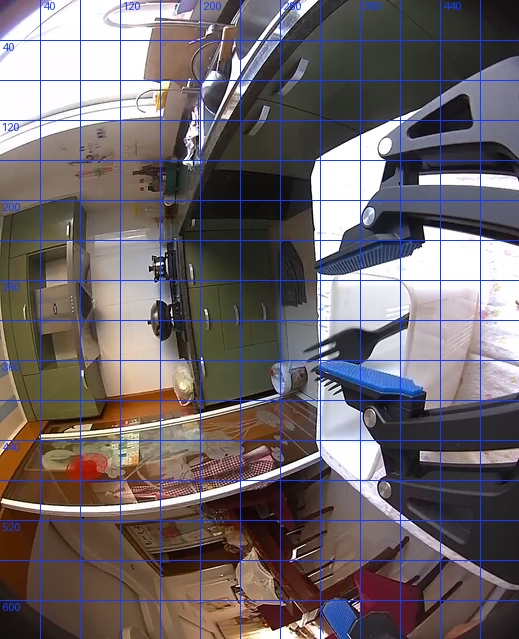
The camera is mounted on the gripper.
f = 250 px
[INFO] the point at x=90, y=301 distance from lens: 5 ft.
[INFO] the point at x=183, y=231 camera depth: 5 ft.
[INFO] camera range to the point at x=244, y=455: 4 ft.
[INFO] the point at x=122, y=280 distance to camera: 6 ft.
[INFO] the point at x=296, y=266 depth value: 6 ft.
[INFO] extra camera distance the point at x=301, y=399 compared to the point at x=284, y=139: 4 ft.
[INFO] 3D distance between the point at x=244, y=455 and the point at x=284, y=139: 5 ft.
